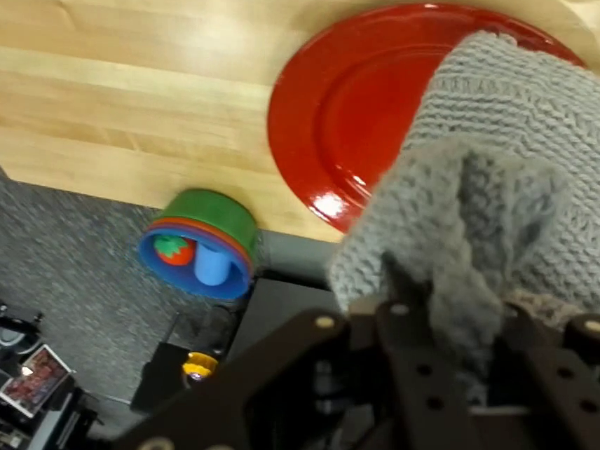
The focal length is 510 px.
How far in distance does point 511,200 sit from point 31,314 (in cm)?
480.1

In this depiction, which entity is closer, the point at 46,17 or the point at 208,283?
the point at 46,17

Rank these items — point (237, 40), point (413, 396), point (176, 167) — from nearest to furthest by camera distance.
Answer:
point (413, 396) → point (237, 40) → point (176, 167)

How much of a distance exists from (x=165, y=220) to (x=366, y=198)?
20.1 cm

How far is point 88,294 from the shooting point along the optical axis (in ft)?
11.955

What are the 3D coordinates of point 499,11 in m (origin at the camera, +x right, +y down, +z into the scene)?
(0.124, -0.133, 0.315)

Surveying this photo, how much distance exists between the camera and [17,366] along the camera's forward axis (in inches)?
185.73

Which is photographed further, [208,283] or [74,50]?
[208,283]

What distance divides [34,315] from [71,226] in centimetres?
183.2

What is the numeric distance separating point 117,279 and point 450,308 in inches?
134.79

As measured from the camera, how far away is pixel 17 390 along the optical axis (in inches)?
184.89

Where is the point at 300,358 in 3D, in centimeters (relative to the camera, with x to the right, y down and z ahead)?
(0.0, 2.7, 10.5)

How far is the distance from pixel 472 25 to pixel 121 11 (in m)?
0.261

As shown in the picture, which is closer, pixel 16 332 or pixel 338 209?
pixel 338 209

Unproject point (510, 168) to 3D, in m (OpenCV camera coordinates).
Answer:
(0.056, -0.015, 0.135)

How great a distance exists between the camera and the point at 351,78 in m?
0.372

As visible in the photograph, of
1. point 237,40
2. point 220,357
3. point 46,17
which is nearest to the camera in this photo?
point 237,40

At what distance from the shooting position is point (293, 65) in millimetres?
361

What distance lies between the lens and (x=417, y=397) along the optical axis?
87mm

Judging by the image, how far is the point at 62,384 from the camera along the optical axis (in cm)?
506.2

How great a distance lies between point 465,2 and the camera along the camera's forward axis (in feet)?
1.041

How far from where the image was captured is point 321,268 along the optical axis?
94.19 inches

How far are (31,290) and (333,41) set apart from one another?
4.120 metres
